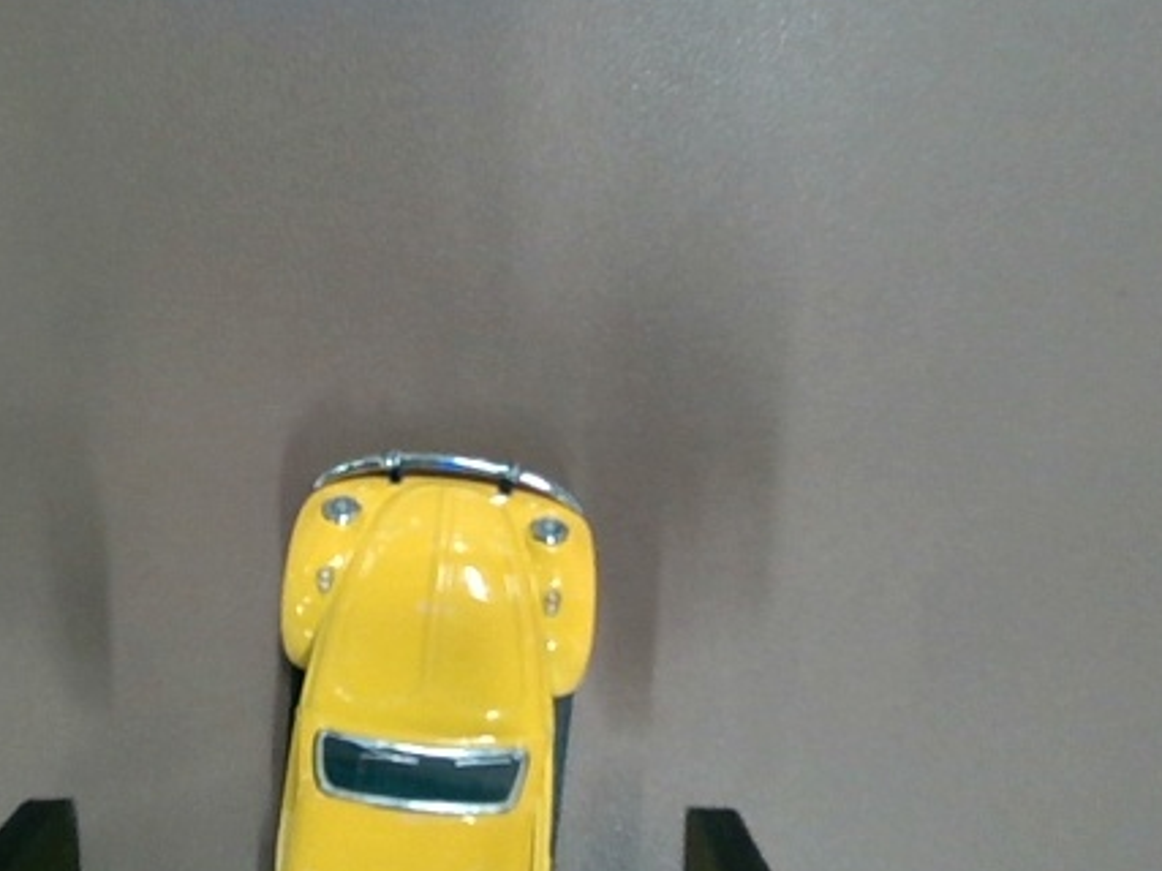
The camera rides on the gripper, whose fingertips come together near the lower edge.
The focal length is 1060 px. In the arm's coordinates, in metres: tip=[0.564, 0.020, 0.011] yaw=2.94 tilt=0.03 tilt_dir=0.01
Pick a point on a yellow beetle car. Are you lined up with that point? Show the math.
Yellow beetle car: at (423, 801)
Going straight down, the gripper lands at: (391, 831)
Gap right in the picture ≈ 0.006 m
Gap up in the picture ≈ 0.014 m
Picture right, in the arm's axes = (cos(yaw), sin(yaw)) = (cos(2.94), sin(2.94)) = (-0.980, 0.200)
Picture up, in the arm's axes = (-sin(yaw), cos(yaw)) = (-0.200, -0.980)
Move = gap right * picture right + gap up * picture up = 0.006 * (-0.980, 0.200) + 0.014 * (-0.200, -0.980) = (-0.009, -0.013) m
New position = tip + move = (0.564, 0.020) + (-0.009, -0.013) = (0.555, 0.007) m
Distance to move = sqrt((-0.009)^2 + (-0.013)^2) = 0.016 m
Lined up (within 0.02 m)? 0.016 < 0.02, so yes
